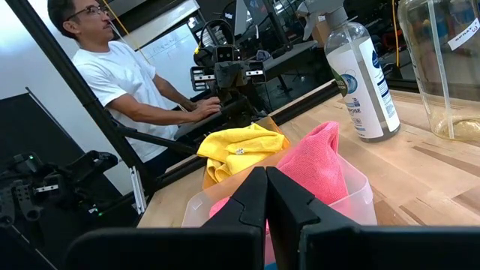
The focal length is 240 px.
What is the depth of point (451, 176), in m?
0.30
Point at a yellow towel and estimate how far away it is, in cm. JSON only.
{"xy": [235, 147], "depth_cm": 53.7}
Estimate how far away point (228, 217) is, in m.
0.06
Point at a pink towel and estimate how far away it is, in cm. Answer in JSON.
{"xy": [309, 164], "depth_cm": 31.2}
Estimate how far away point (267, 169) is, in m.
0.10
